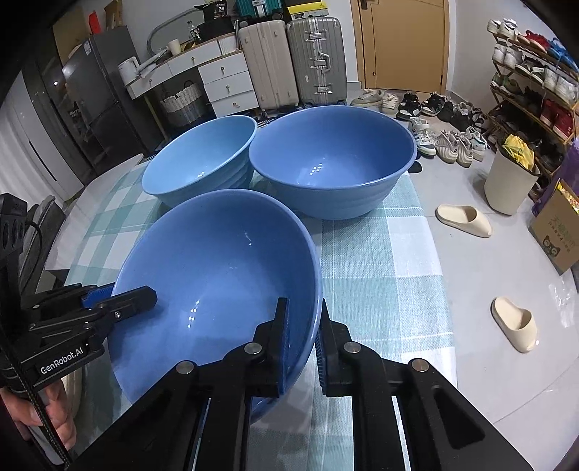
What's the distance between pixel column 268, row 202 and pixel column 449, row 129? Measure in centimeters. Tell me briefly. Close to 161.3 centimeters.
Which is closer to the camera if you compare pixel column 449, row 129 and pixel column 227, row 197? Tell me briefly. It looks like pixel column 227, row 197 is nearer.
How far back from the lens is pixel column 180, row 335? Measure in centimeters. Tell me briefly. Pixel column 180, row 335 sits about 16.6 centimeters away.
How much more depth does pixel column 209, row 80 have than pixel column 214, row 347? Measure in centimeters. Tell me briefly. Just about 96.2 centimeters.
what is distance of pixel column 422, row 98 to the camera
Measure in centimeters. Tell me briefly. 141.2 centimeters or so.
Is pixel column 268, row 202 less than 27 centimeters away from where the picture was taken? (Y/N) Y.
